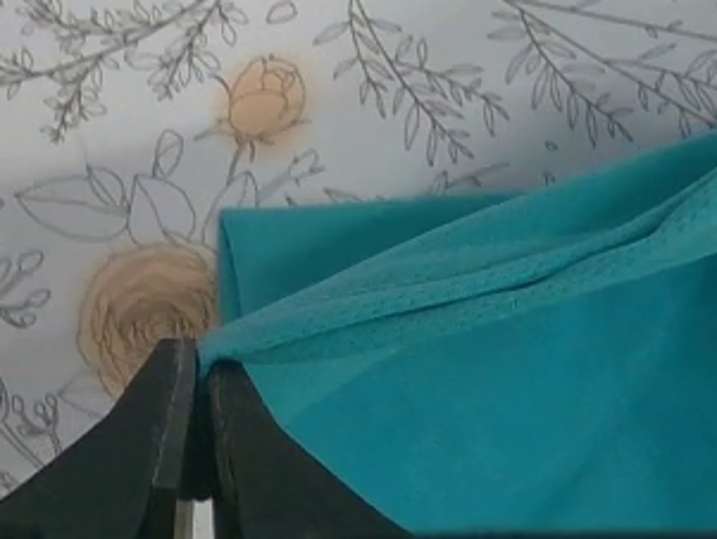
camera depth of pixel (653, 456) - 22.1 cm
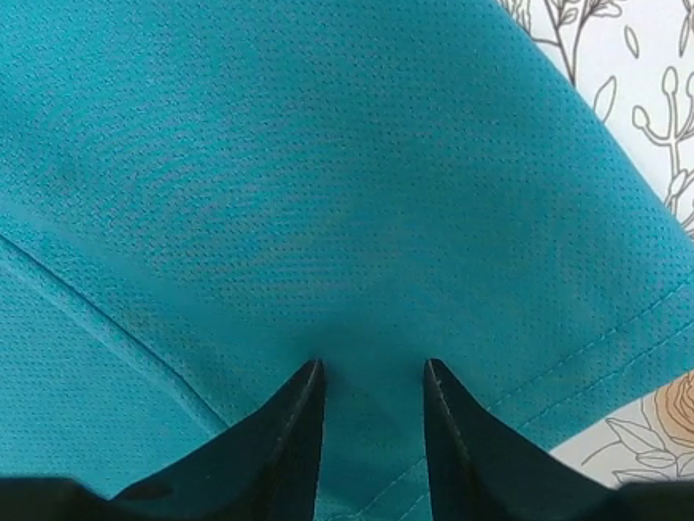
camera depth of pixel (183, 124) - 13.2 cm
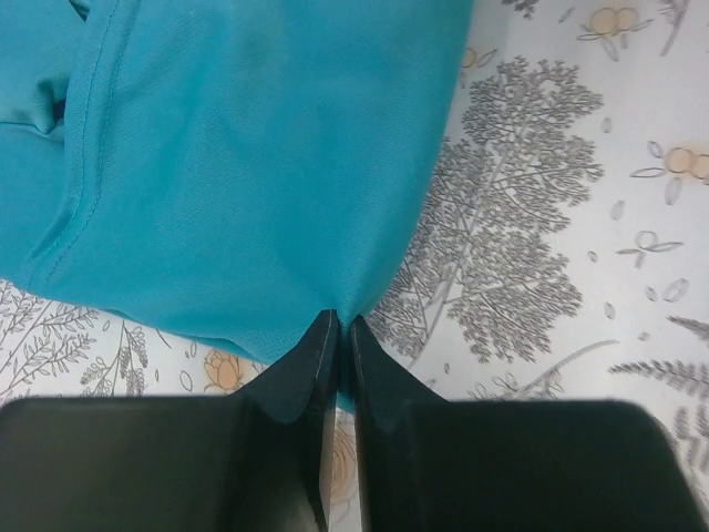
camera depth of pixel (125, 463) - 3.0 cm
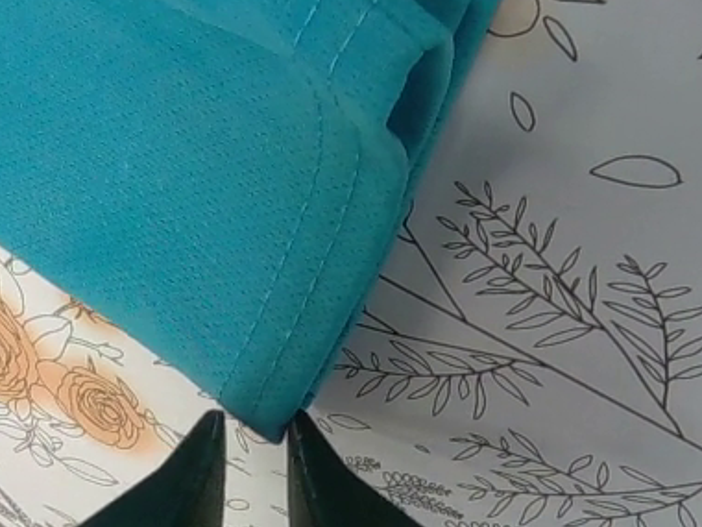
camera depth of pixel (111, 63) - 12.3 cm
